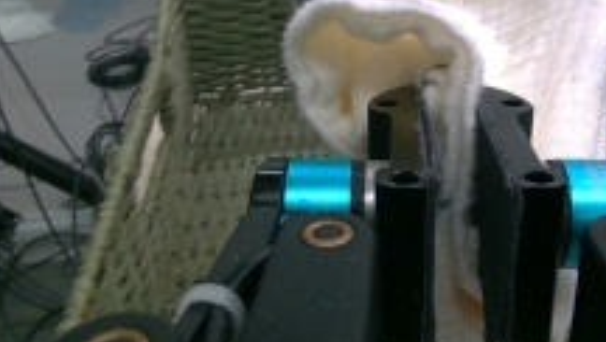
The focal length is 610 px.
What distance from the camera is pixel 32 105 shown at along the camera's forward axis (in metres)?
1.88

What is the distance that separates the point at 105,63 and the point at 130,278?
186.9 cm

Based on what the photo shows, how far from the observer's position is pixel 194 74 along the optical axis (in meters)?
0.49

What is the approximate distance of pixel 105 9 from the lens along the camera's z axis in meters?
2.40

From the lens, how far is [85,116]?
1806 mm

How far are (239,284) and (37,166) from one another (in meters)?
1.33

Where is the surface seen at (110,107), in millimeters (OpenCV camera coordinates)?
(-544, -187, 1833)

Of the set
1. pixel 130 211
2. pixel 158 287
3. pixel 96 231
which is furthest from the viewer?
pixel 158 287

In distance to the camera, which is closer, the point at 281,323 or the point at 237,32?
the point at 281,323

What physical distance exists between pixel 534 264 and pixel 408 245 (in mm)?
16

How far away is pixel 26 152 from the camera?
4.214ft

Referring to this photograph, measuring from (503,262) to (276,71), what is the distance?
0.42 metres

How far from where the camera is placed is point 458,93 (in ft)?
0.32

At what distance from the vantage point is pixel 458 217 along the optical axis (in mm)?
95

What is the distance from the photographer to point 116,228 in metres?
0.24

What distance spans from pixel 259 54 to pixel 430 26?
38.8cm

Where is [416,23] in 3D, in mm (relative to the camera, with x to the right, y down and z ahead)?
(20, -26, 105)

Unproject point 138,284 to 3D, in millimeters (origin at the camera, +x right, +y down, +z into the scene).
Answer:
(-68, 47, 275)

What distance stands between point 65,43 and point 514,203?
232.1cm

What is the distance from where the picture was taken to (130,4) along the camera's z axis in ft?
8.00

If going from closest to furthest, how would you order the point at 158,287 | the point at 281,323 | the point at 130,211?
the point at 281,323
the point at 130,211
the point at 158,287

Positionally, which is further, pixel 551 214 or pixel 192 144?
pixel 192 144

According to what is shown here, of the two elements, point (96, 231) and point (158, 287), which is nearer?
point (96, 231)
